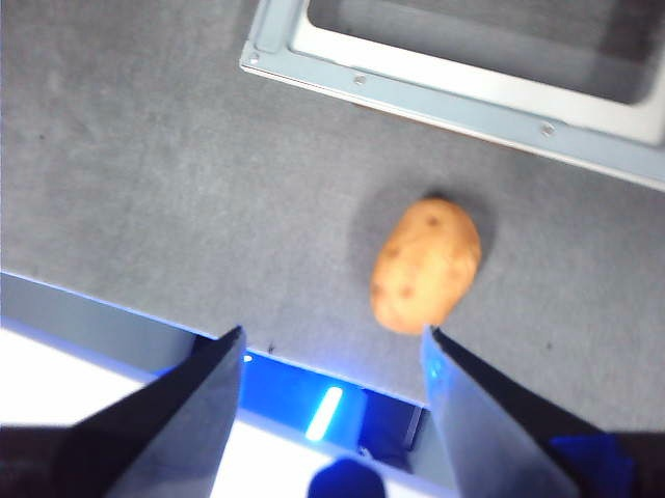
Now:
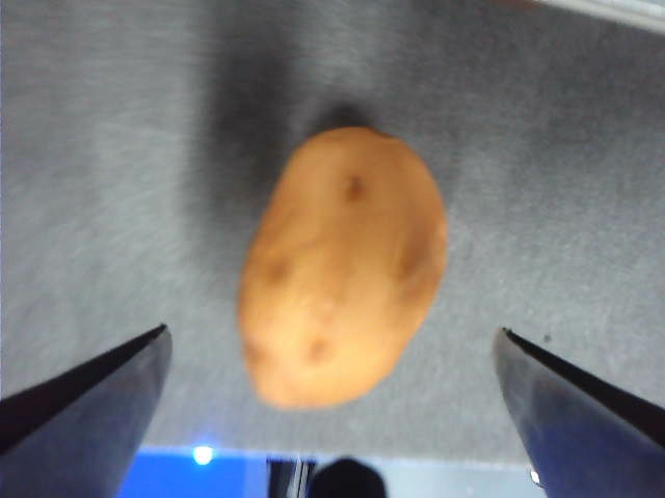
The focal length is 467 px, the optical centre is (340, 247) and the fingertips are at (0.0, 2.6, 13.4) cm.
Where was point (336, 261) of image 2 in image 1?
[420, 249]
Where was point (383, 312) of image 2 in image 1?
[440, 277]
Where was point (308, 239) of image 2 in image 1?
[408, 239]
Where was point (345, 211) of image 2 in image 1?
[427, 229]
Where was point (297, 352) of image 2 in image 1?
[397, 291]
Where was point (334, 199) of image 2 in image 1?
[423, 224]
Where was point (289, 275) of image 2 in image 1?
[397, 254]
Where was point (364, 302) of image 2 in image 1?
[431, 270]
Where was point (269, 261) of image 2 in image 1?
[390, 248]
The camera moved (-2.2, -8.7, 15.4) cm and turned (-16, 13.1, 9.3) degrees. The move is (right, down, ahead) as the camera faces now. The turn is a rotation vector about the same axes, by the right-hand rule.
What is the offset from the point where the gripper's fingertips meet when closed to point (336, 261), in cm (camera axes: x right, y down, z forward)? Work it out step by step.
In image 1: (420, 249)
Lens distortion: small
Without the rotation = (420, 249) rotated by (16, -13.1, -9.3) degrees = (302, 111)
Parallax in y = 111 − 261 = -150 px
Pixels from centre = 111 − 247 = -136 px
Depth = (focal length × move down − pixels from centre × move ahead) / parallax = (467 × (-8.7) − (-136) × 15.4) / (-150) = (-4062.9 − (-2094.4)) / (-150) = -1968.5 / (-150) = 13.1 cm
Right of the camera = (x − centre x) × depth / focal length = (336 − 340) × 13.1 / 467 = -0.1 cm
Down from the camera = (y − centre y) × depth / focal length = (261 − 247) × 13.1 / 467 = 0.4 cm
Offset = (right, down, depth) − fingertips = (-0.1, 0.4, 13.1) − (0.0, 2.6, 13.4) = (-0.1, -2.2, -0.3) cm
Would the fingertips close on that exact spot? no
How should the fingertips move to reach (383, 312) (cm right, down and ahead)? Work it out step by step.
In image 1: (440, 277)
Lens distortion: small
Without the rotation = (440, 277) rotated by (16, -13.1, -9.3) degrees = (325, 138)
Parallax in y = 138 − 312 = -174 px
Pixels from centre = 138 − 247 = -109 px
Depth = (focal length × move down − pixels from centre × move ahead) / parallax = (467 × (-8.7) − (-109) × 15.4) / (-174) = (-4062.9 − (-1678.6)) / (-174) = -2384.3 / (-174) = 13.7 cm
Right of the camera = (x − centre x) × depth / focal length = (383 − 340) × 13.7 / 467 = 1.3 cm
Down from the camera = (y − centre y) × depth / focal length = (312 − 247) × 13.7 / 467 = 1.9 cm
Offset = (right, down, depth) − fingertips = (1.3, 1.9, 13.7) − (0.0, 2.6, 13.4) = (1.3, -0.7, 0.3) cm
Would the fingertips close on that exact spot? maybe
